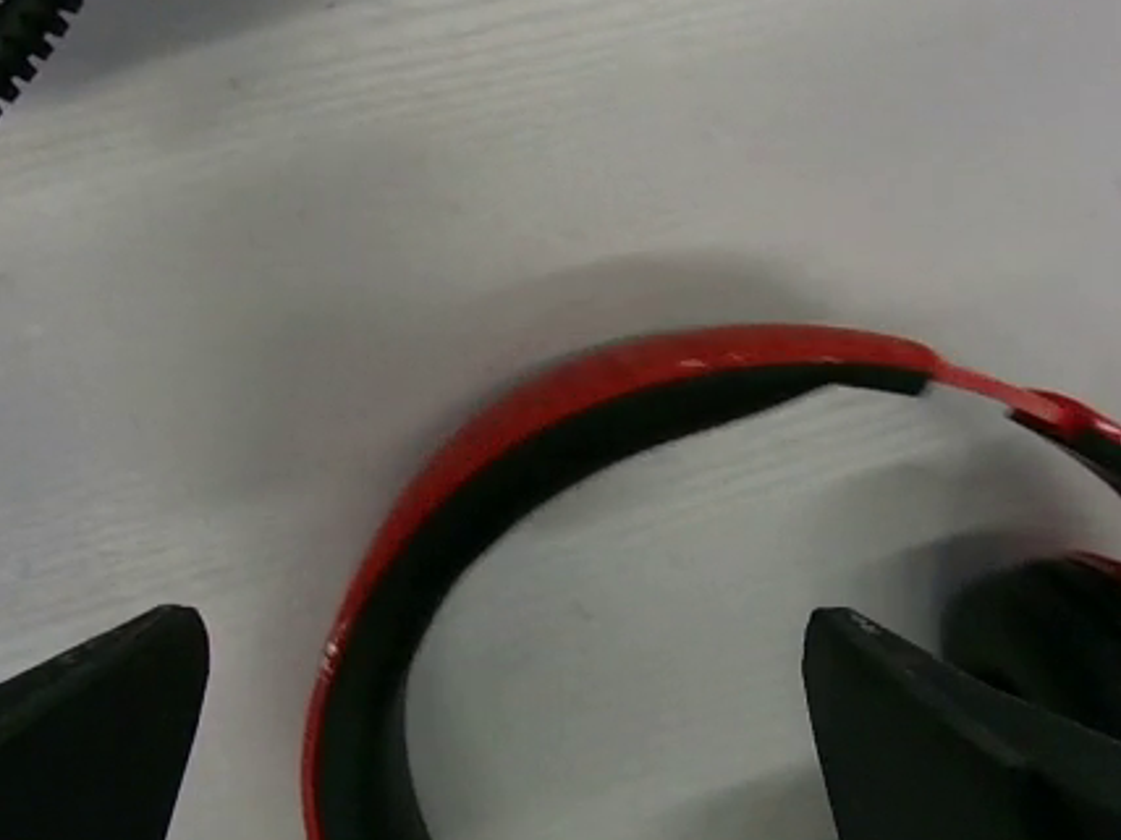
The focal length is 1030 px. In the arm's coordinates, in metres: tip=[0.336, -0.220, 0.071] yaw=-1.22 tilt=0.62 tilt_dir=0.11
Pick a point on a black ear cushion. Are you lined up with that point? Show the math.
Black ear cushion: at (1048, 631)
Going straight down, the gripper lands at: (477, 554)
Gap right in the image ≈ 0.105 m
Gap up in the image ≈ -0.017 m
Image right, in the arm's axes = (cos(yaw), sin(yaw)) = (cos(-1.22), sin(-1.22)) = (0.344, -0.939)
Image up, in the arm's axes = (-sin(yaw), cos(yaw)) = (0.939, 0.344)
Move = gap right * image right + gap up * image up = 0.105 * (0.344, -0.939) + (-0.017) * (0.939, 0.344) = (0.020, -0.104) m
Goal = tip + move = (0.336, -0.220) + (0.020, -0.104) = (0.356, -0.324) m
Distance to move = sqrt(0.020^2 + (-0.104)^2) = 0.106 m
Lined up (within 0.02 m)? 0.106 >= 0.02, so no
